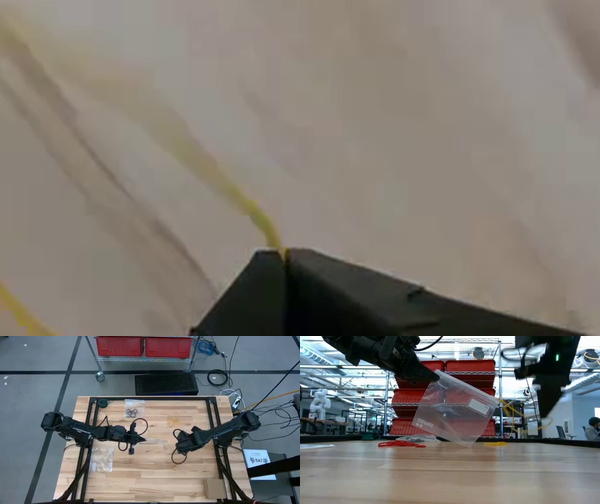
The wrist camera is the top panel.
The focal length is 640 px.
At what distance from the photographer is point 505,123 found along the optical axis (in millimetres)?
216

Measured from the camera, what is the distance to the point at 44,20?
15.9cm

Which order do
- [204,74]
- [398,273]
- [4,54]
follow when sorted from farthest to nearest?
1. [398,273]
2. [204,74]
3. [4,54]

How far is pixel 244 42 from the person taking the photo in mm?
180

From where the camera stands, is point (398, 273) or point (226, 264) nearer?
point (226, 264)

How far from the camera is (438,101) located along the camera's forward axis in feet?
0.675

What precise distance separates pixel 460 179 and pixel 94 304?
0.118 metres

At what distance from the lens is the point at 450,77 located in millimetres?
207

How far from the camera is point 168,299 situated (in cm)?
17.7

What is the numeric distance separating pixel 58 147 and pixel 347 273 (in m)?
0.102

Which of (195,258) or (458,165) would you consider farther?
(458,165)

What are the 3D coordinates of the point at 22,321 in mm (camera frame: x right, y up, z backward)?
(-73, -41, -162)

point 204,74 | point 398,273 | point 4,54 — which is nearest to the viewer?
point 4,54

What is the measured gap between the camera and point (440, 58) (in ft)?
0.672

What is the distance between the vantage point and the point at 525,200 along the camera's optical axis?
0.220m

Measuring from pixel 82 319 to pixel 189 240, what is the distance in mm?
36

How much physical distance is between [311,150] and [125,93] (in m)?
0.056

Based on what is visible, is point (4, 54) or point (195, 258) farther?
point (195, 258)

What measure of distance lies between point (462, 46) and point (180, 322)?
120 mm

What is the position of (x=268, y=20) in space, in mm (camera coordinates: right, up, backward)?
(-10, 42, -183)

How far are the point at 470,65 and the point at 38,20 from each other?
0.130 m

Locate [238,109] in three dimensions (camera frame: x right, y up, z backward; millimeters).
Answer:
(-18, 16, -181)

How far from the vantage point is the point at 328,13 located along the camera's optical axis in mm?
190
